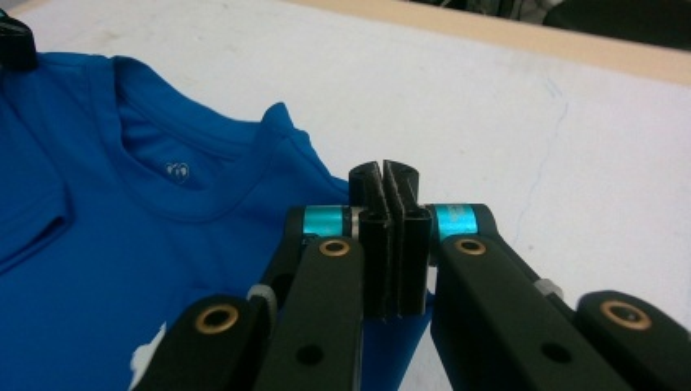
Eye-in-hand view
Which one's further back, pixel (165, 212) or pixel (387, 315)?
pixel (165, 212)

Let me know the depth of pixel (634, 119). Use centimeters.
around 21.6 cm

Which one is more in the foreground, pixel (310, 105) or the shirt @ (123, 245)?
the shirt @ (123, 245)

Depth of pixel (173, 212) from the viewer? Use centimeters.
around 19.6 cm

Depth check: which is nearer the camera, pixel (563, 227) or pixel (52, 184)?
pixel (563, 227)

